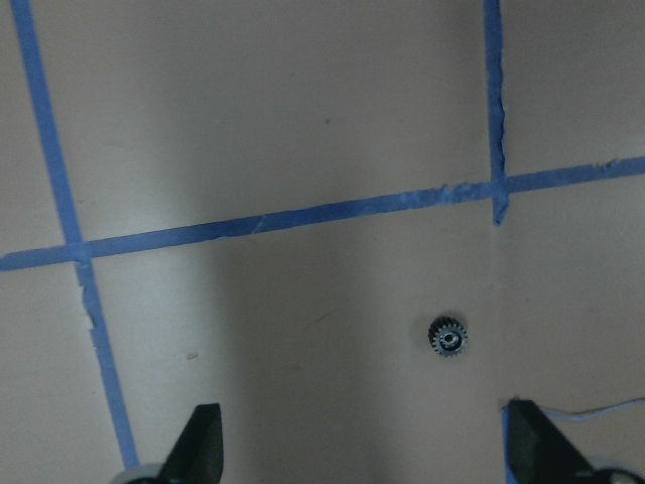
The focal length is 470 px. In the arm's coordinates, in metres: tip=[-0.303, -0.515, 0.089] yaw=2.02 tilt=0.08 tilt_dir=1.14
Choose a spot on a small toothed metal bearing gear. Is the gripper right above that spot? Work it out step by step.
Small toothed metal bearing gear: at (446, 333)
Spot straight below the gripper: (336, 304)
Offset right in the picture ≈ 0.065 m
Offset up in the picture ≈ -0.019 m
Picture right, in the arm's axes = (cos(yaw), sin(yaw)) = (cos(2.02), sin(2.02)) = (-0.434, 0.901)
Picture up, in the arm's axes = (-sin(yaw), cos(yaw)) = (-0.901, -0.434)
Move = offset right × picture right + offset up × picture up = 0.065 × (-0.434, 0.901) + (-0.019) × (-0.901, -0.434) = (-0.011, 0.067) m
Goal = tip + move = (-0.303, -0.515) + (-0.011, 0.067) = (-0.314, -0.448) m
Distance to move = √((-0.011)² + 0.067²) = 0.068 m
Lined up (within 0.02 m)? 0.068 ≥ 0.02, so no
